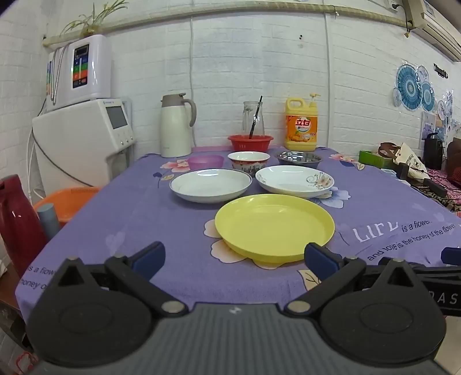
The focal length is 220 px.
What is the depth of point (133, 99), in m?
0.825
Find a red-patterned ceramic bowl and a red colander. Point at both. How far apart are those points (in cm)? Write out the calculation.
Red-patterned ceramic bowl: pixel (248, 161), depth ≈ 51.8 cm
Red colander: pixel (250, 142), depth ≈ 78.0 cm
Difference in the image plane ≈ 11.2 cm
Depth difference = 78.0 − 51.8 = 26.2 cm
Total distance = √(difference in the image plane² + depth difference²) = √(11.2² + 26.2²) = 28.5 cm
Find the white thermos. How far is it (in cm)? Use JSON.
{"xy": [175, 126], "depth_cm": 77.7}
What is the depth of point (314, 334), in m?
0.046
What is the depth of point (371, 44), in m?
0.820
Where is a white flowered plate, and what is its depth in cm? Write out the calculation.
Position in the image: (294, 180)
Edges: (256, 174), (331, 187)
Size in pixels = √((331 − 256)² + (187 − 174)²) = 76 px
Physical size ≈ 17.3 cm
Depth = focal length × physical size ÷ size in pixels = 220 × 17.3 ÷ 76 = 50.1 cm
